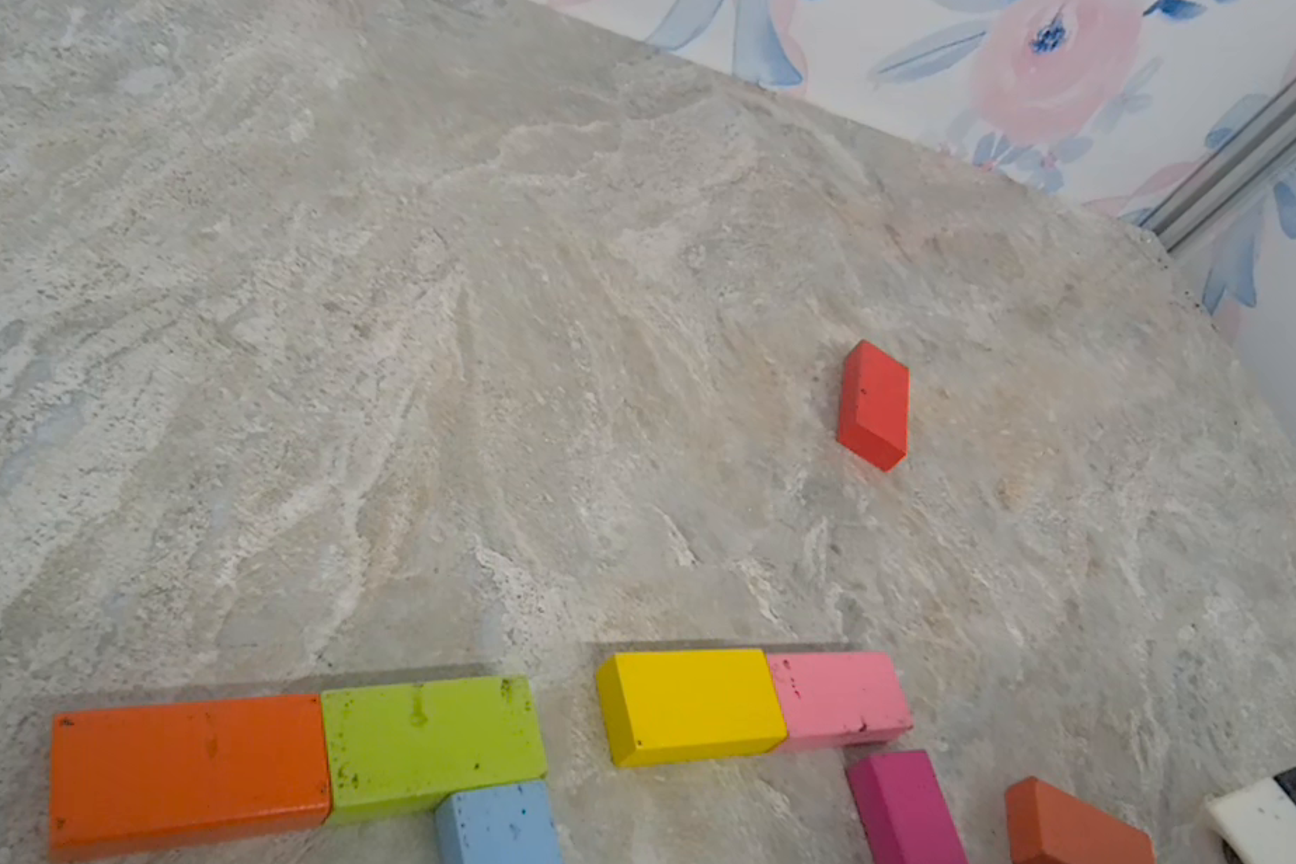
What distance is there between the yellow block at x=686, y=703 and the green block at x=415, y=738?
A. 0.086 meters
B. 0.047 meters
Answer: A
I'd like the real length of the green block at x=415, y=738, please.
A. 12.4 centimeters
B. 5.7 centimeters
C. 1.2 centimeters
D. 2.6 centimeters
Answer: B
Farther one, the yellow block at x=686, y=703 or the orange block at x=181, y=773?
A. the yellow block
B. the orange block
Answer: A
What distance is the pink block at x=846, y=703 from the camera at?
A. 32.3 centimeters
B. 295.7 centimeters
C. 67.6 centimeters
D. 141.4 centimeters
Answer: A
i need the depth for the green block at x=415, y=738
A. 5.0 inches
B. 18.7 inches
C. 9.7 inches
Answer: C
